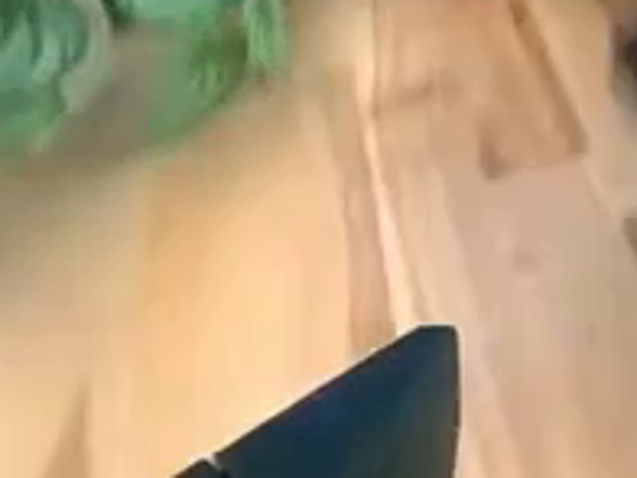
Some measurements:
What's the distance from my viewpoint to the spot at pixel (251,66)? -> Its depth is about 48.3 centimetres.
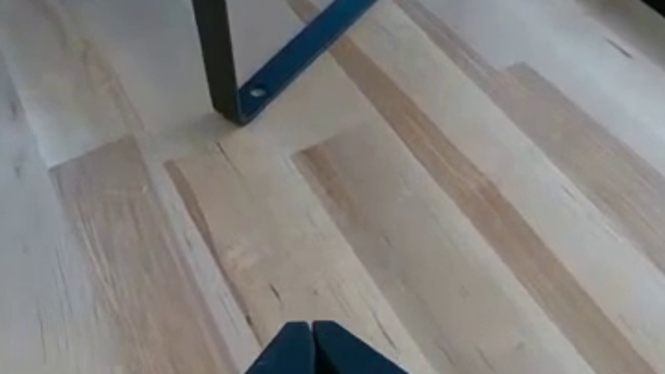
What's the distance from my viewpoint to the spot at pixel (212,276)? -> Its depth is about 21.4 centimetres.
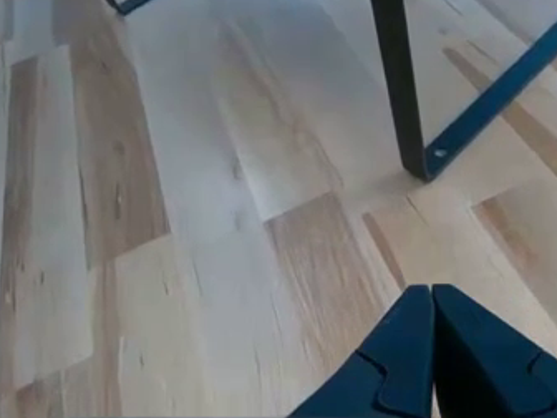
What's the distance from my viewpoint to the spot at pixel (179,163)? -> Its depth is about 32.0 centimetres.
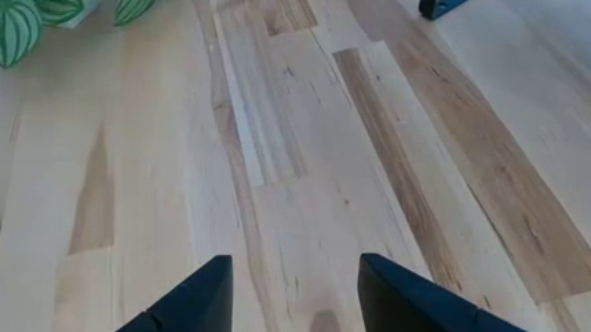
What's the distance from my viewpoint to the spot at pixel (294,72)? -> Its depth is about 36.7 centimetres.
